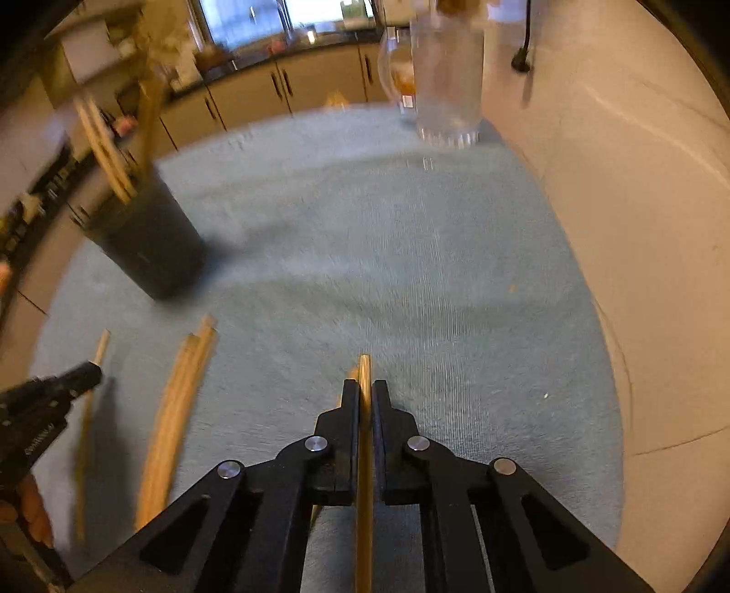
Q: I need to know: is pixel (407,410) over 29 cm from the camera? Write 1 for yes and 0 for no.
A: 0
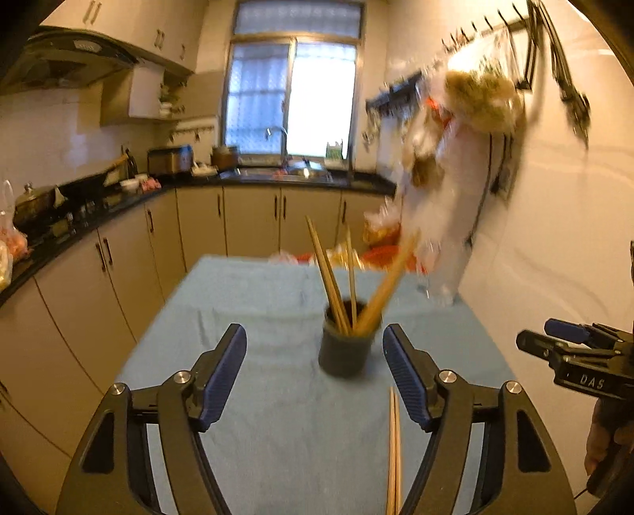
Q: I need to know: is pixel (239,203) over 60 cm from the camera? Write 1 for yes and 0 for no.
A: 1
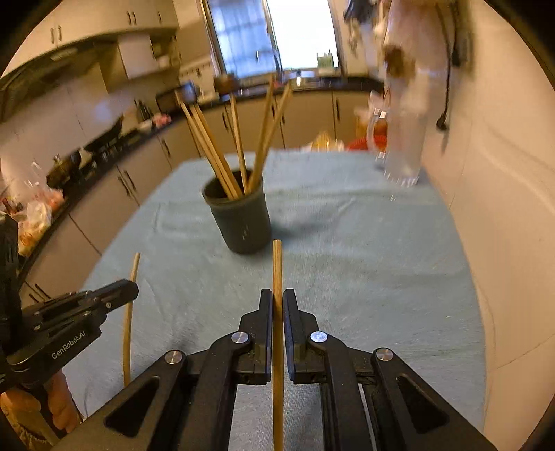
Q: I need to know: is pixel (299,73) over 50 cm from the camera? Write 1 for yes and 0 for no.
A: 1
